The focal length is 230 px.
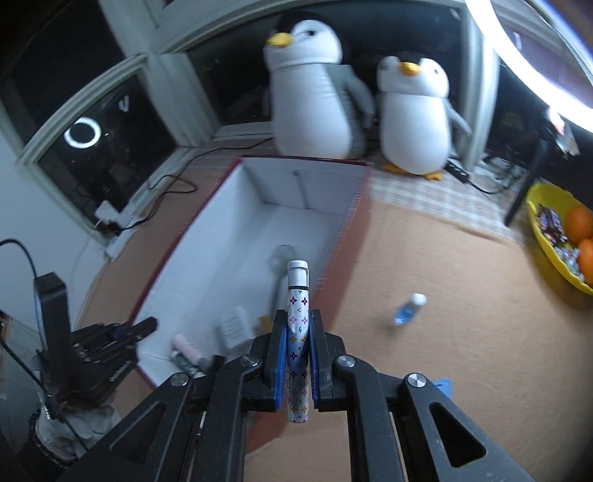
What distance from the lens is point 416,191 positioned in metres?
0.326

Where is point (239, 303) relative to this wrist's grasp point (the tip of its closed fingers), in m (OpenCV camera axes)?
(-0.079, 0.025, 0.166)

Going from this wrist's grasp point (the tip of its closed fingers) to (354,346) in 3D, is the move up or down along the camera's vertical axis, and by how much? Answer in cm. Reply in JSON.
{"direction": "down", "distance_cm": 6.2}

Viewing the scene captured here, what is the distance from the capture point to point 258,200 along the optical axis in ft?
1.216

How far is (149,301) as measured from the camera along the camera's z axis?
0.735 feet

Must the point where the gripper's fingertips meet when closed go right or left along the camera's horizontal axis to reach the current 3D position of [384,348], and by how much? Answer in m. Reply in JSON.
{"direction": "right", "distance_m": 0.094}

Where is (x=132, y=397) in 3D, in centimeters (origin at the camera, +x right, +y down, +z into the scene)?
(-26.9, 22.8, 24.8)

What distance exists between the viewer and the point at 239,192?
1.063 ft

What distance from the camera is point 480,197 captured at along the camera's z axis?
0.287 metres

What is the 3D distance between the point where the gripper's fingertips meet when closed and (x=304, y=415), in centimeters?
5.5

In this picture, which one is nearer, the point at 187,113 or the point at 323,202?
the point at 323,202

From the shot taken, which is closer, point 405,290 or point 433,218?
point 405,290

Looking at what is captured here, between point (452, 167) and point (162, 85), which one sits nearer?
point (452, 167)

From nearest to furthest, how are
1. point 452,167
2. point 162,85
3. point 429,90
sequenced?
point 429,90 → point 452,167 → point 162,85

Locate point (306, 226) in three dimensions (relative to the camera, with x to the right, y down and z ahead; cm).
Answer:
(1.3, -4.5, 33.5)

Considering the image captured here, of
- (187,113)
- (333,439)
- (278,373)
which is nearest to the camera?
(278,373)

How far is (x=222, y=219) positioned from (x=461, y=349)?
350 millimetres

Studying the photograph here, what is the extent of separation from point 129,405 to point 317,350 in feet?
1.265

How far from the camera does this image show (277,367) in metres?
0.075

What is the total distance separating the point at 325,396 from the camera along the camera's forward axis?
6.4 cm

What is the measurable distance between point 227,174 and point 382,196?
23.6 centimetres

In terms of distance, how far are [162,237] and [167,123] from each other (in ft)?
1.292

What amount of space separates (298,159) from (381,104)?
0.177m

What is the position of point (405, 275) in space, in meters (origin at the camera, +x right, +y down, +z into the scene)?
(0.134, 0.022, 0.262)

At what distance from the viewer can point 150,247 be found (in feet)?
1.352

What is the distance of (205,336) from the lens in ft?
0.920

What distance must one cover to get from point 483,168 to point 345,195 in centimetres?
31.7
